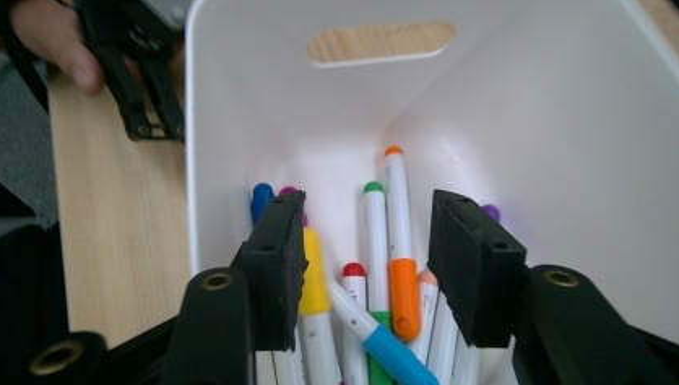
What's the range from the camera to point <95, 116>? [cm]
27.0 cm
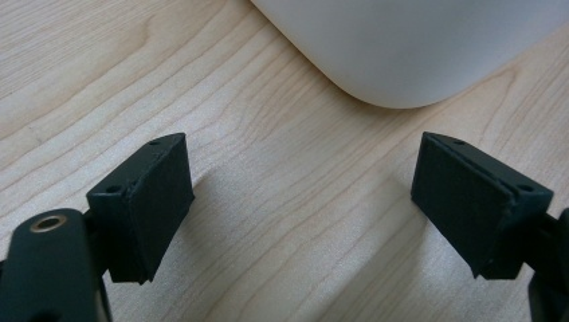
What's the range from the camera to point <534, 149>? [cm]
11.7 cm
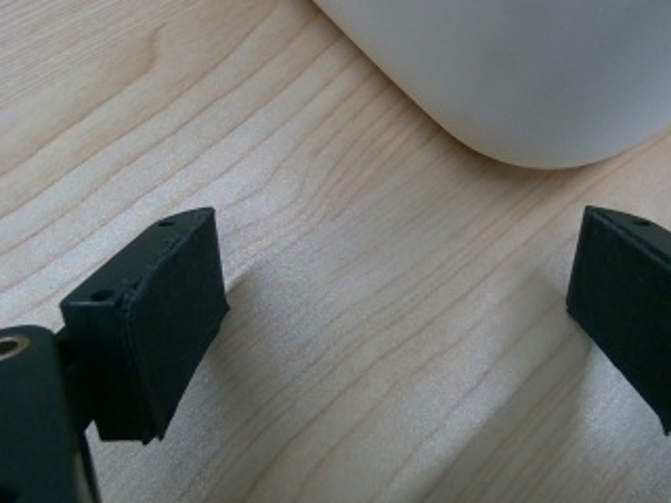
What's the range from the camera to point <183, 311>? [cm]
8.2 cm
